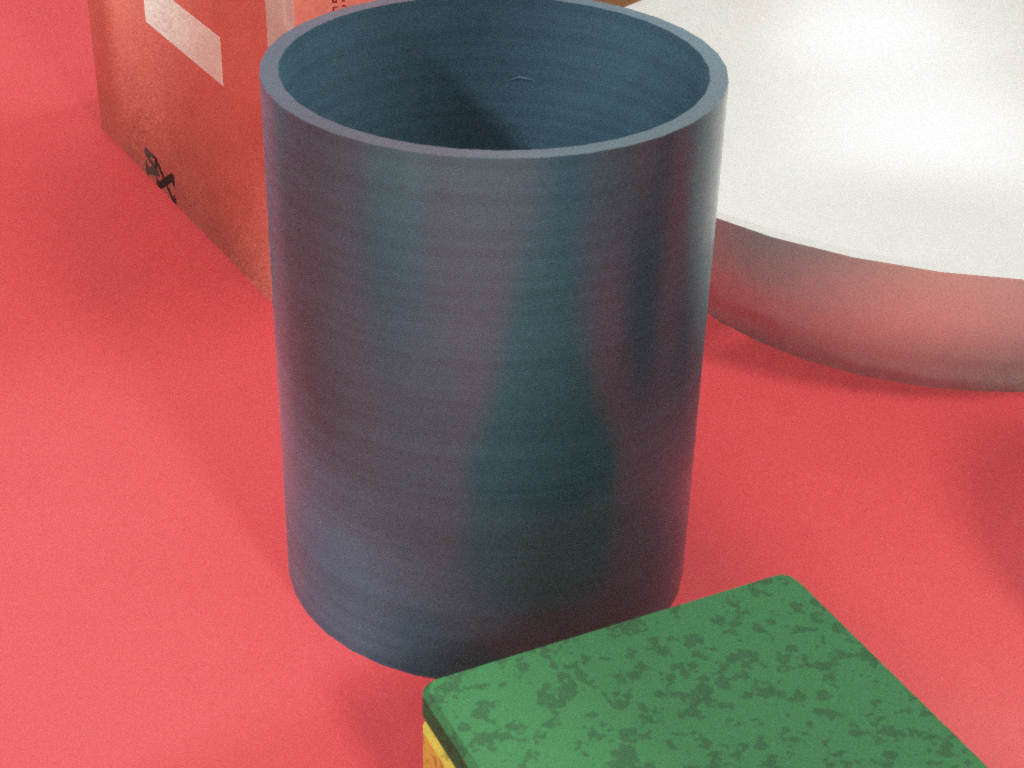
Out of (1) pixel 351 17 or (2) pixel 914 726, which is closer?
(2) pixel 914 726

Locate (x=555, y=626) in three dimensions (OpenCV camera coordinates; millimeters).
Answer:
(8, 42, 291)

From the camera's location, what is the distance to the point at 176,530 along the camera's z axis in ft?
1.090

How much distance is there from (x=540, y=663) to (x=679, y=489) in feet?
0.177

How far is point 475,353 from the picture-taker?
0.261 metres

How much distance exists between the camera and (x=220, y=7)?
0.391m

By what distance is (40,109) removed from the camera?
1.696ft

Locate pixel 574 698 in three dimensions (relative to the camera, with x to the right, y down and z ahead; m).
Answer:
(0.009, 0.047, 0.252)

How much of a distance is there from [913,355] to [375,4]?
5.04 inches

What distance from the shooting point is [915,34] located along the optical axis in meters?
0.481

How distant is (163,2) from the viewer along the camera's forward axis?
42.6cm

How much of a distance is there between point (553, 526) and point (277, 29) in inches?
5.67

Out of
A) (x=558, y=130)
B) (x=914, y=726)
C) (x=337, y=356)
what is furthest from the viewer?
(x=558, y=130)

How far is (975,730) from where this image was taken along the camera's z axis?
0.944 feet

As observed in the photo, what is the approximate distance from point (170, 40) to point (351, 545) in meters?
0.190

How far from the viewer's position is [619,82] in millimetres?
307

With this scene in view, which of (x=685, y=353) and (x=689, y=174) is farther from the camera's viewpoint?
(x=685, y=353)
